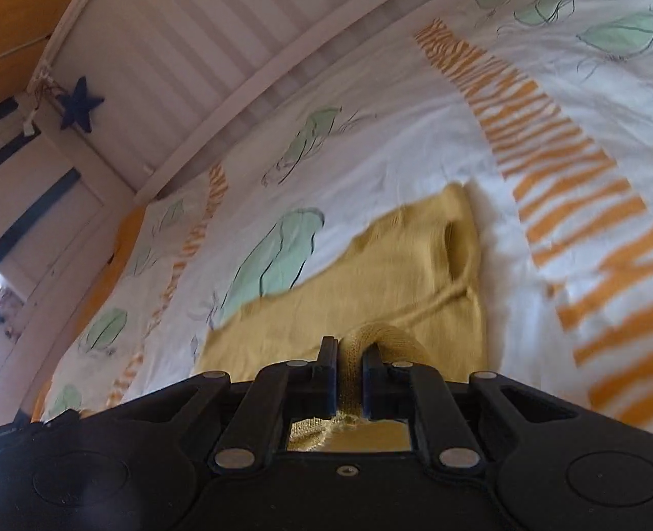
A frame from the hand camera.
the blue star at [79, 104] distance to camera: 1265 mm.
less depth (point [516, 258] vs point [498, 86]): Point [516, 258].
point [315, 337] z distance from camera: 388 mm.
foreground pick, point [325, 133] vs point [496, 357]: Point [496, 357].
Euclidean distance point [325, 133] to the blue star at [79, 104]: 1164 mm.
